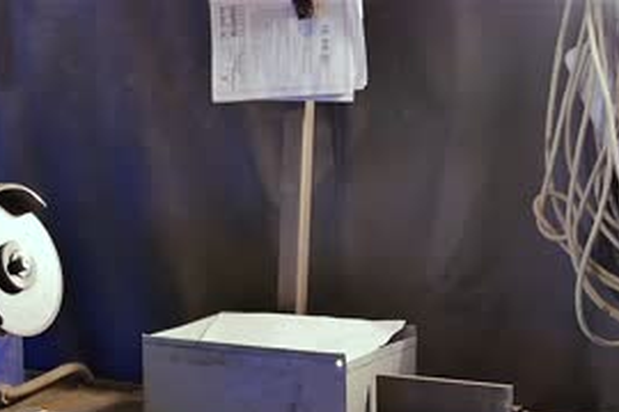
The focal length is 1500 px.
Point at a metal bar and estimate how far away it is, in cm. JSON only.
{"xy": [299, 225], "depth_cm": 191.7}
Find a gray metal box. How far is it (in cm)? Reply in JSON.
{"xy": [267, 390], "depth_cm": 168.4}
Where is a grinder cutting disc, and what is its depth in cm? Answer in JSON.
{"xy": [8, 262], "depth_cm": 130.9}
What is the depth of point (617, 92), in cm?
165.0
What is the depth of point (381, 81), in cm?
189.6
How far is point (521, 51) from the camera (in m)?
1.790
